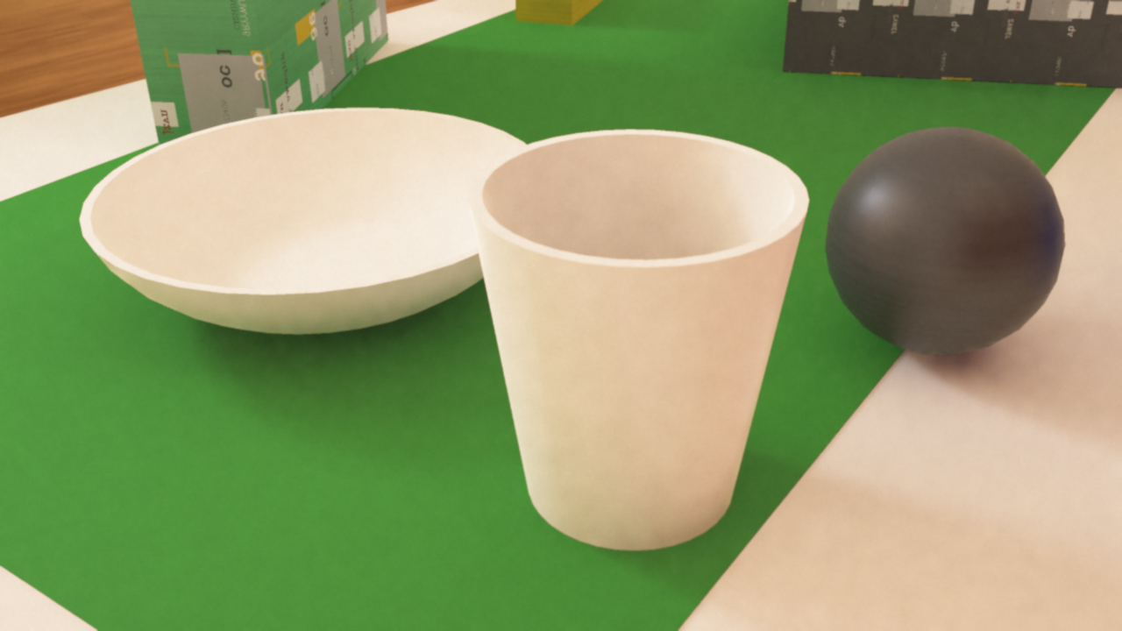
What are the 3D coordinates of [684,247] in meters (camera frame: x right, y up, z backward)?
(0.031, 0.017, -0.288)

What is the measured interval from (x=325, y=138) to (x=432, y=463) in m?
0.183

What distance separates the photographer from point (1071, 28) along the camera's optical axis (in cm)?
54.4

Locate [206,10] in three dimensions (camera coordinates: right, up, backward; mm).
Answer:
(-143, 123, -458)

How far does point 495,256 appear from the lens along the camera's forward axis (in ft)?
0.779

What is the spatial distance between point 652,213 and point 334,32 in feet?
1.025

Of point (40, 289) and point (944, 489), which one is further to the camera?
point (40, 289)

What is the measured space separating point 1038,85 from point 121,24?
582 millimetres

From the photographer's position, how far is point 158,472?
11.70 inches

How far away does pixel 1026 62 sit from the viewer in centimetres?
55.6

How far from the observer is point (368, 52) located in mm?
603

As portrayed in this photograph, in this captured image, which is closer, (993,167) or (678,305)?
(678,305)

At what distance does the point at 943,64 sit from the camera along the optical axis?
0.564 metres

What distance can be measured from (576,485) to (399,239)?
0.565 feet

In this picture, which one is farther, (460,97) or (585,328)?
(460,97)

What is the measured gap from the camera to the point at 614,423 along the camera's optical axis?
9.64 inches

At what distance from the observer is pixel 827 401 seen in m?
0.322
